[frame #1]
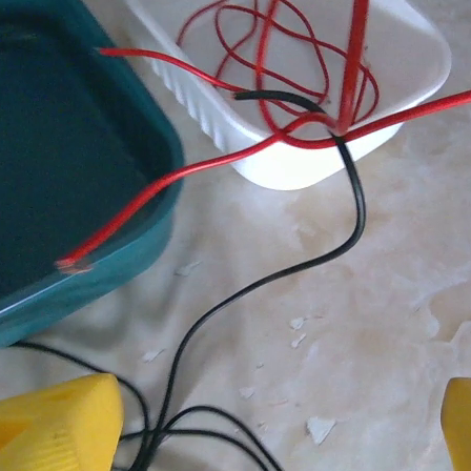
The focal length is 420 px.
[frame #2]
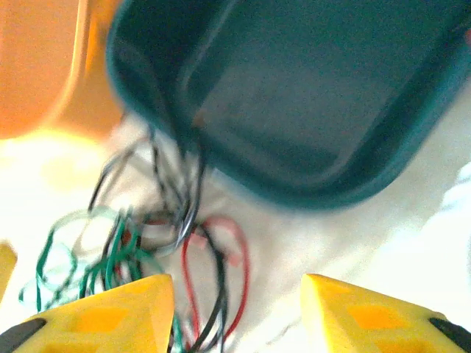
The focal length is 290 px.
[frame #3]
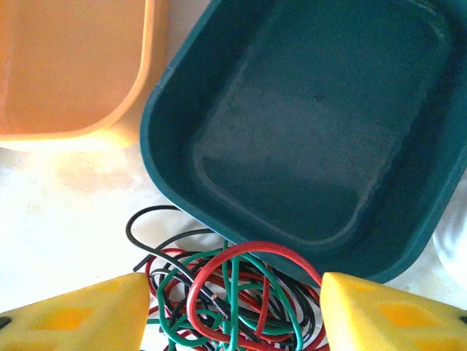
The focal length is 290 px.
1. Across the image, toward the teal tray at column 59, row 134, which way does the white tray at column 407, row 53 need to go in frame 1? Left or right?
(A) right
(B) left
B
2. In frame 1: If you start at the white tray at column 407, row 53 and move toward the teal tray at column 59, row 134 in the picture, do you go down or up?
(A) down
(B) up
A
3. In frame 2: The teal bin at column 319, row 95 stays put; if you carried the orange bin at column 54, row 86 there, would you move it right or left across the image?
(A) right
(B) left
A
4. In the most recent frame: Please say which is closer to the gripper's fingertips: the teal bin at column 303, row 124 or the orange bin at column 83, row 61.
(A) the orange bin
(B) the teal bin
B
